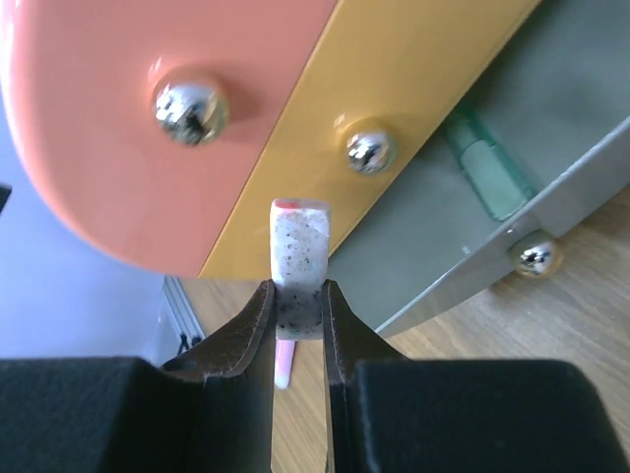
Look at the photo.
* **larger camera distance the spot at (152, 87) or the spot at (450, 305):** The spot at (450, 305)
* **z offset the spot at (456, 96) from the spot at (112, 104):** 4.7cm
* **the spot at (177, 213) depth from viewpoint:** 16.4cm
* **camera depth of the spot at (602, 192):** 18.1cm
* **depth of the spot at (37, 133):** 11.7cm
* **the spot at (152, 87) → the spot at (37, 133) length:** 3.8cm
